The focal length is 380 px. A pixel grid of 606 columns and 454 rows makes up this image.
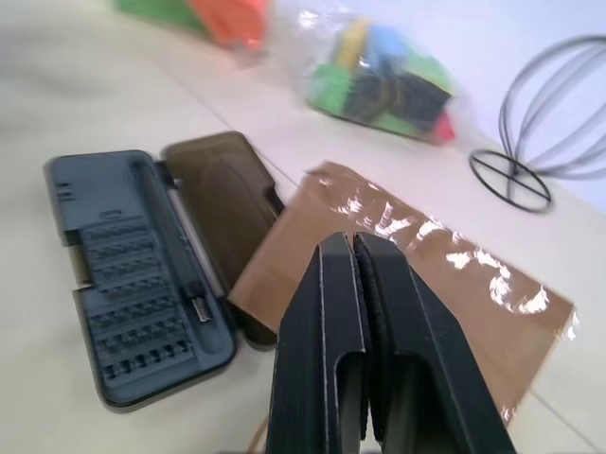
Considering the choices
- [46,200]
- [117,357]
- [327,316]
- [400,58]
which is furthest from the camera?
[400,58]

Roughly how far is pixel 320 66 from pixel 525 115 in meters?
0.335

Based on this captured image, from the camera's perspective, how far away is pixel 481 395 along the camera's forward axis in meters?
0.055

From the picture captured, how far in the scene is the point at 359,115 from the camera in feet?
1.557

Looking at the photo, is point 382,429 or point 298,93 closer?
point 382,429

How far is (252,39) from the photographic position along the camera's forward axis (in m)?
0.503

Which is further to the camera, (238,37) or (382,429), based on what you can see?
(238,37)

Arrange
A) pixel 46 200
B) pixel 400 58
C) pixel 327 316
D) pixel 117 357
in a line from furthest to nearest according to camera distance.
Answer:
1. pixel 400 58
2. pixel 46 200
3. pixel 117 357
4. pixel 327 316

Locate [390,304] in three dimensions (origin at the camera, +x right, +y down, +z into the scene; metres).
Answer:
(0.016, 0.013, 0.065)

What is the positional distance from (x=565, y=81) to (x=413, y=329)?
617 mm

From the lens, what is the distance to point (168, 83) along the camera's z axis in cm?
45.9

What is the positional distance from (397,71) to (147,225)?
356 mm

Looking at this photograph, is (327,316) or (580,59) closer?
(327,316)

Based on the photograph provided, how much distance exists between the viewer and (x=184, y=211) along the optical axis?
1.014ft

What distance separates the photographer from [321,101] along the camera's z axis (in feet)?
1.552

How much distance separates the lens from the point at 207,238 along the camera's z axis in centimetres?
29.6

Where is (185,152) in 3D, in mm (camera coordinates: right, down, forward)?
(-109, -72, 360)

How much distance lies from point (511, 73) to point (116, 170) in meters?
0.556

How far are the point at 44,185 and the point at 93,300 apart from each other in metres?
0.124

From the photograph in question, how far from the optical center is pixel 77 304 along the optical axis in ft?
0.770

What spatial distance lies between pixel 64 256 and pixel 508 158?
2.018 feet

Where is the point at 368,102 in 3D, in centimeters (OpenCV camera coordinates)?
(8.7, -15.3, 45.9)

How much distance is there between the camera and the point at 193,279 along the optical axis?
0.259 m
